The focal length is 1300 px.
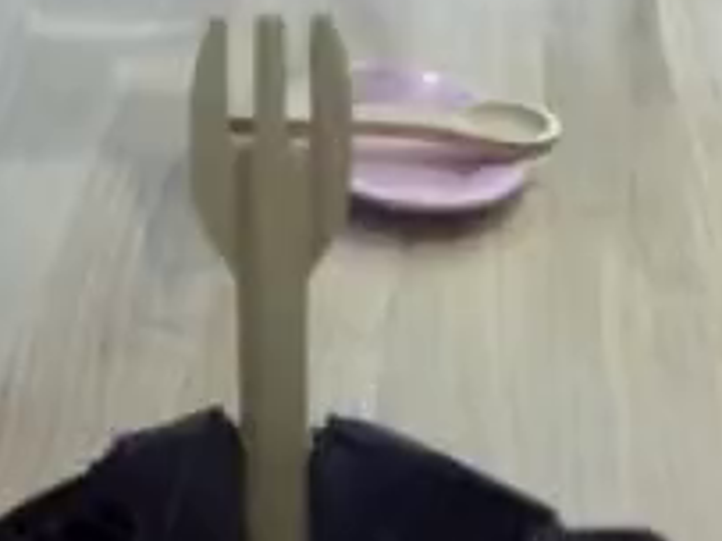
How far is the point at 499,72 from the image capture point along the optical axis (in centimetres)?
47.2

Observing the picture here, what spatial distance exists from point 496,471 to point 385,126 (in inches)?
4.88

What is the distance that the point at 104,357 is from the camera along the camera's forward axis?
321mm

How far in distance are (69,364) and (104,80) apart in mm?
137

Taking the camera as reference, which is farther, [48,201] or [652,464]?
[48,201]

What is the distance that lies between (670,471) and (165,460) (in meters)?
0.186

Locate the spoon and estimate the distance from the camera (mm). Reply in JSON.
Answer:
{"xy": [449, 119], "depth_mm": 404}

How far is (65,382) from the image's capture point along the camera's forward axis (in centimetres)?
31.2

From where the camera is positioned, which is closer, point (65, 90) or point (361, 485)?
point (361, 485)

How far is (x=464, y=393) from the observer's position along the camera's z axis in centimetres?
33.6

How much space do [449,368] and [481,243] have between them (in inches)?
2.31

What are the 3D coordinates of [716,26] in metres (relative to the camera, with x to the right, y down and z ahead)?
(0.138, -0.094, 0.533)

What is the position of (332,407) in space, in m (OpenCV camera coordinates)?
(-0.007, 0.034, 0.322)

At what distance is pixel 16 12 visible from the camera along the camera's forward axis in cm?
44.8

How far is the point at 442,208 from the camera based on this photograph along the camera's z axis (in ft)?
1.245

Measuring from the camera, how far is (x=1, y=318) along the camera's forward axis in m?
0.326

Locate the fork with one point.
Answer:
(268, 307)

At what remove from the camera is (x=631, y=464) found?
1.067 feet

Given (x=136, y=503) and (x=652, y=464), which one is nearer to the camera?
(x=136, y=503)
